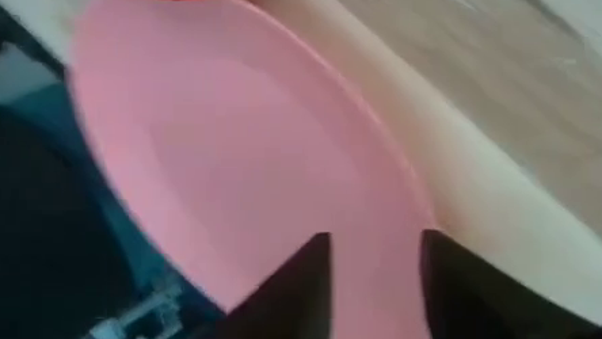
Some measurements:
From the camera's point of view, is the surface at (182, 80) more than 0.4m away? no
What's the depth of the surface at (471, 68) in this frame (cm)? about 14.2cm
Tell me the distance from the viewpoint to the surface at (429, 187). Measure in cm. about 18.0cm
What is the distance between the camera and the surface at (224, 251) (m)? about 0.255m
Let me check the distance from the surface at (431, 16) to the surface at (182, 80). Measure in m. about 0.118m
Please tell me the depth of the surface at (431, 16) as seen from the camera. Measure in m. about 0.140m
